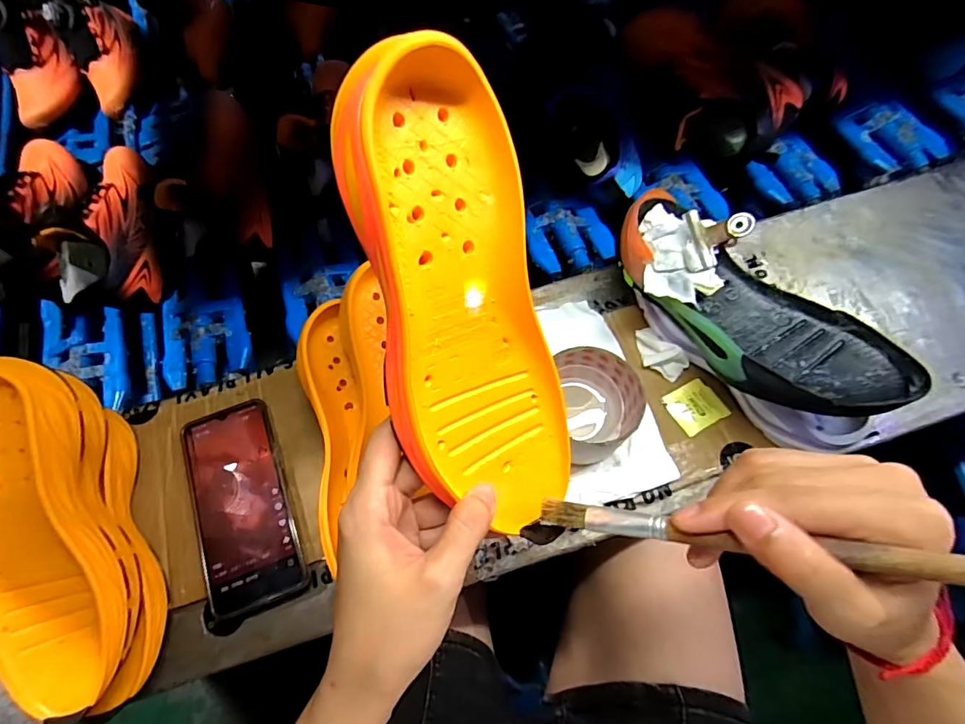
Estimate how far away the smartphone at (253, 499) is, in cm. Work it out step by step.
Edge pixels: (211, 414), (261, 610)
Actual size parallel to the image plane ≈ 16.9 cm
Size in pixels = √((261 - 211)² + (610 - 414)²) = 202 px
Focal length ≈ 460 px
Depth = focal length × actual size / size in pixels = 460 × 16.9 / 202 = 38.5 cm
